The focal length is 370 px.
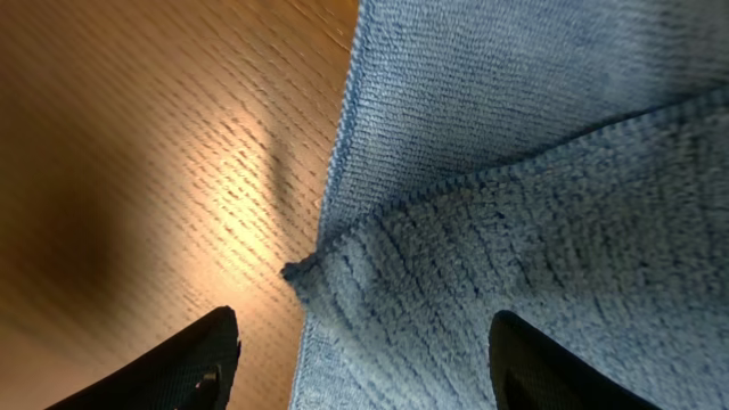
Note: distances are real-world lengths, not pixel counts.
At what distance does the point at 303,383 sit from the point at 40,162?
12.8cm

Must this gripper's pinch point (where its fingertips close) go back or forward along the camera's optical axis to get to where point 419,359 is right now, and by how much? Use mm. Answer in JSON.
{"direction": "forward", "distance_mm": 29}

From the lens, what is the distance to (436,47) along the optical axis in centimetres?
9.9

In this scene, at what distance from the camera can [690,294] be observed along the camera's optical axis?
0.104 meters

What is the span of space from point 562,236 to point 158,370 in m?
0.102

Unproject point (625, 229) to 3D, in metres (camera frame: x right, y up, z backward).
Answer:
(0.073, -0.007, -0.102)

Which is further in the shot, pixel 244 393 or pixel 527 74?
pixel 244 393

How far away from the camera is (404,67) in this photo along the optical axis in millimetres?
101

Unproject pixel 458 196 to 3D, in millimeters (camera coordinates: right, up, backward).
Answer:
(28, 2, -107)

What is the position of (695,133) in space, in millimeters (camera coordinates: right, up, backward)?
(85, 18, -93)

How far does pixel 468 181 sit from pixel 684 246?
0.200ft

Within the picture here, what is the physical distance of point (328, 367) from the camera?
0.137 meters

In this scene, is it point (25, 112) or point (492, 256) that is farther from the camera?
point (25, 112)

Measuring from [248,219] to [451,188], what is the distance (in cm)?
6.8

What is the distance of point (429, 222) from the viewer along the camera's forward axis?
0.109 meters

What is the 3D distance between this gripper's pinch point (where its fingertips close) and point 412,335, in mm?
32

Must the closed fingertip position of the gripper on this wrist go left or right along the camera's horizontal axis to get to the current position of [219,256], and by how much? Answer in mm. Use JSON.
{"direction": "left", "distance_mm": 51}

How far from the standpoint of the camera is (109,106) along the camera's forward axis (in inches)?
4.84

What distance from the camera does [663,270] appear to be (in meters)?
0.103

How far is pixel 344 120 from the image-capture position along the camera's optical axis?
0.352 ft

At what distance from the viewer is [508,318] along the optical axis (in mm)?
87

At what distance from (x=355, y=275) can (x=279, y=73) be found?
66 millimetres

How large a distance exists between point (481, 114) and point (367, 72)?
0.034 m

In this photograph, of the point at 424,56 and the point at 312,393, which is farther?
the point at 312,393

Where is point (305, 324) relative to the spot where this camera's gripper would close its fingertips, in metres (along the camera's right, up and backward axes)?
(-0.019, -0.008, -0.037)
